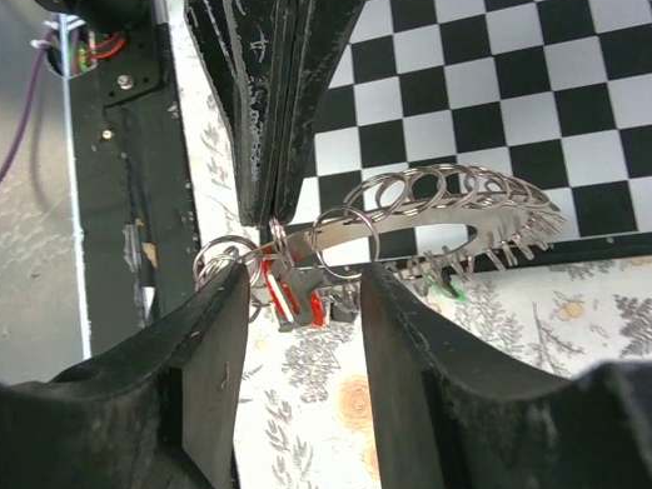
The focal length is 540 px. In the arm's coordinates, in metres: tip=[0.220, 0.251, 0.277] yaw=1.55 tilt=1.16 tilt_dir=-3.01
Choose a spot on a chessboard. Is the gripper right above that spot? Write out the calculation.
Chessboard: pixel (513, 73)
Going straight down, the gripper lands at: (431, 321)
Gap right in the image ≈ 0.074 m
Gap up in the image ≈ 0.174 m
Image right, in the arm's axes = (cos(yaw), sin(yaw)) = (cos(1.55), sin(1.55)) = (0.021, 1.000)
Image up, in the arm's axes = (-sin(yaw), cos(yaw)) = (-1.000, 0.021)
Move = gap right * image right + gap up * image up = 0.074 * (0.021, 1.000) + 0.174 * (-1.000, 0.021) = (-0.172, 0.078) m
Target = tip + move = (0.220, 0.251) + (-0.172, 0.078) = (0.048, 0.329) m
Distance to move = sqrt((-0.172)^2 + 0.078^2) = 0.189 m
Lined up (within 0.02 m)? 0.189 >= 0.02, so no
